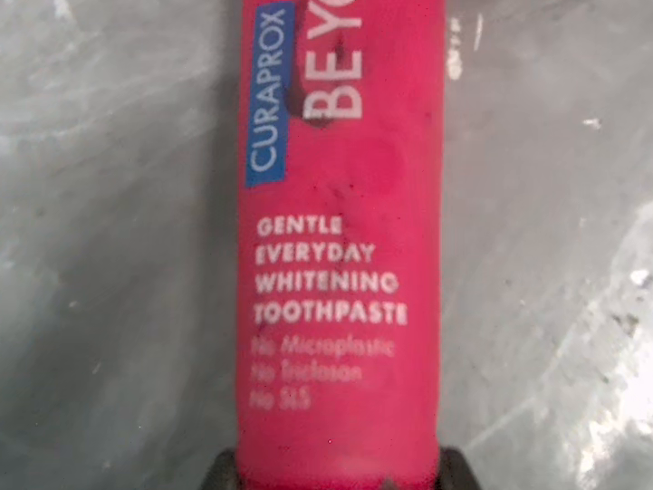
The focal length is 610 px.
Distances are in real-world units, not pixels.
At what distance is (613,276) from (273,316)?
6.5 cm

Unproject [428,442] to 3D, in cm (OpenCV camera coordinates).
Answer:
(1.6, 2.7, 9.8)

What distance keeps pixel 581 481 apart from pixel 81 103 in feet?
0.399

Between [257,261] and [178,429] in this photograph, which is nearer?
[257,261]

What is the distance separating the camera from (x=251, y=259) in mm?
100

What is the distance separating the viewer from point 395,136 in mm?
96

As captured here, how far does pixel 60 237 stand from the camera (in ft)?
0.433

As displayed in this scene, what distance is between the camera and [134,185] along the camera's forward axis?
130mm

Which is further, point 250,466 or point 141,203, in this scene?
point 141,203

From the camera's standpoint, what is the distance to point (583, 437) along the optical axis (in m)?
0.115

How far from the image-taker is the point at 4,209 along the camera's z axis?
0.134m

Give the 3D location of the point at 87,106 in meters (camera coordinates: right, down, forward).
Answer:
(-0.052, -0.029, 0.132)

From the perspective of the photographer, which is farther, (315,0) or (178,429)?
(178,429)

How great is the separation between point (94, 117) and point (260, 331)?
65 millimetres

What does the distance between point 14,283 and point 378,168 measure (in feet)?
0.276

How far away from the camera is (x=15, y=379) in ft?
0.434

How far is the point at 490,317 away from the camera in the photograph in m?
0.118

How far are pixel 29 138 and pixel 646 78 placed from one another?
130 millimetres

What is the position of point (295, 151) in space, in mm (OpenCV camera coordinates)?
(-5, -14, 96)

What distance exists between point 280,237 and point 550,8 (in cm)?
7.3

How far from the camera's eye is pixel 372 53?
0.096 meters
